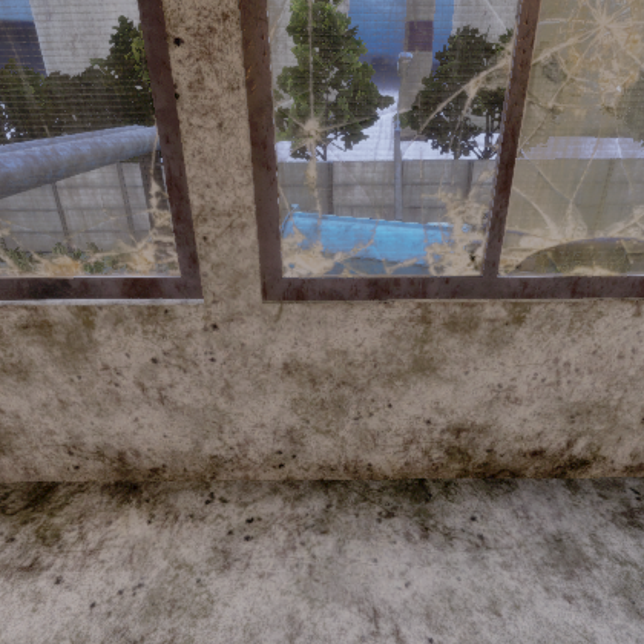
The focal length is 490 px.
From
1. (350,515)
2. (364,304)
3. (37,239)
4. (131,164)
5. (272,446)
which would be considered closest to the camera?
(364,304)

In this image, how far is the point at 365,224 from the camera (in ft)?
49.3

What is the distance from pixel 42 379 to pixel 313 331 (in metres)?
1.04

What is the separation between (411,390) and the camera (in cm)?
185

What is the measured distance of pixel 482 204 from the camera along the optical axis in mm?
21305

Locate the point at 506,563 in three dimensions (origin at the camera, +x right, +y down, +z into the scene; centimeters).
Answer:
(64, 84, 163)

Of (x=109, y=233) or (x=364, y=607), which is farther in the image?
(x=109, y=233)

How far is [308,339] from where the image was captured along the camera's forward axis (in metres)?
1.77

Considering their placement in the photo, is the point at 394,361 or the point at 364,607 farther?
the point at 394,361

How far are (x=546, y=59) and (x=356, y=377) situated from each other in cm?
2596

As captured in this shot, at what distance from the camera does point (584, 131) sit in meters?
79.3

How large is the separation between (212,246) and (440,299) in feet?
2.63

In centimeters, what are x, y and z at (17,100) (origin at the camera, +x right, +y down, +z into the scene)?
(-1585, -1140, 2696)

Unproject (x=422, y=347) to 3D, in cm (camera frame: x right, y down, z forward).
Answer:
(37, 10, 178)

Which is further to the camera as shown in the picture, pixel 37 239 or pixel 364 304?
pixel 37 239

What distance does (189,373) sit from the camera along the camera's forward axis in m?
1.84

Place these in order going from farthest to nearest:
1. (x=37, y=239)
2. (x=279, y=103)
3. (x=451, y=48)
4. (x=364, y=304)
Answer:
(x=279, y=103)
(x=451, y=48)
(x=37, y=239)
(x=364, y=304)

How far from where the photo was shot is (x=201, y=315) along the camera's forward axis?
1740 millimetres

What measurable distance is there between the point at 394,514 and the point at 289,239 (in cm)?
1405

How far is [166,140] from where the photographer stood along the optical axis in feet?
5.05

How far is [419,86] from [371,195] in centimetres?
6030

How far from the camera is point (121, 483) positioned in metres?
2.04

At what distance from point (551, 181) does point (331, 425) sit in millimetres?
22159
